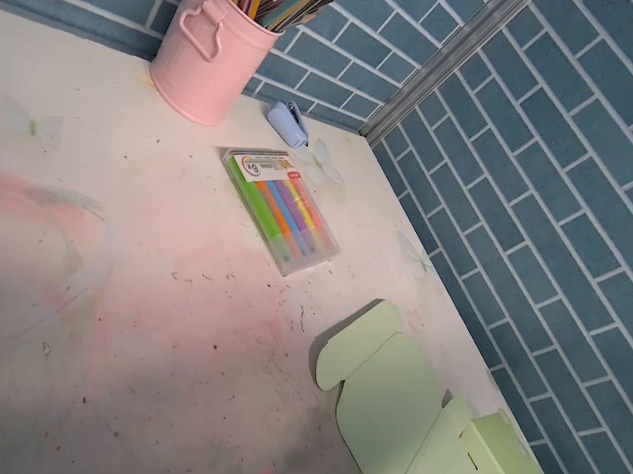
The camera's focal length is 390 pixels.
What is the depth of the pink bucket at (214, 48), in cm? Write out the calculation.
Actual size ≈ 11.5 cm
Edges: (168, 104), (235, 4)
Size in pixels = √((235 - 168)² + (104 - 4)²) = 120 px
Depth = focal length · actual size / size in pixels = 390 · 11.5 / 120 = 37.4 cm
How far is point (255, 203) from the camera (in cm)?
41.0
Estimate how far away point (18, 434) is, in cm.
20.6
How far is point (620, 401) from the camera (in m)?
0.572
